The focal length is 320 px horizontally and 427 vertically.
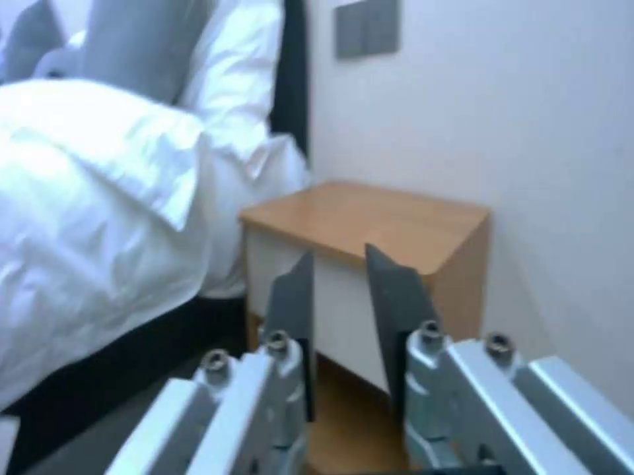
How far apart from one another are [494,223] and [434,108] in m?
0.224

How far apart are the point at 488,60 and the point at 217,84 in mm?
585

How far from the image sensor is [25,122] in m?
0.483

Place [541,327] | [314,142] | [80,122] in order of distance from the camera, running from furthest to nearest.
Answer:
[314,142]
[541,327]
[80,122]

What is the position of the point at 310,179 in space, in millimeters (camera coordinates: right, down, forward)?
(-20, -130, 931)

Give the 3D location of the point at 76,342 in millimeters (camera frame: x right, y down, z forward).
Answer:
(-362, 118, 478)

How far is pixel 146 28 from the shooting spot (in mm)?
657

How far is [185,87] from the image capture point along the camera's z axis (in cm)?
76.7

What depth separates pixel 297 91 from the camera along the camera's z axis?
2.876ft

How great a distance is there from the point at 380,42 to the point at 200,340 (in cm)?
66.7

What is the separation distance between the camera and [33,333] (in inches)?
17.04

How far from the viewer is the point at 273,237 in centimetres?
59.3

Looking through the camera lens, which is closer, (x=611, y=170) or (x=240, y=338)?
(x=611, y=170)

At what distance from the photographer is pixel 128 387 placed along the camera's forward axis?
61.3cm

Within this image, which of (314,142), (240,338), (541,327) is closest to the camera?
(541,327)

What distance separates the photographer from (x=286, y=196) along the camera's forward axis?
0.734m

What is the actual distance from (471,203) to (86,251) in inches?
27.81

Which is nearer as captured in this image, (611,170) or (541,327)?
(611,170)

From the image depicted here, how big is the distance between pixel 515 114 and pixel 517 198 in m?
0.122

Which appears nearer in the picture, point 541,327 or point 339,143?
point 541,327

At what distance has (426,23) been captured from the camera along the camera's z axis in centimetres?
67.7

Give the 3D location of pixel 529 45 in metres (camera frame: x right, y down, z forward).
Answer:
(0.386, -0.263, 0.574)

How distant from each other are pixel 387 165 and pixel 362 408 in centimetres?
45.0
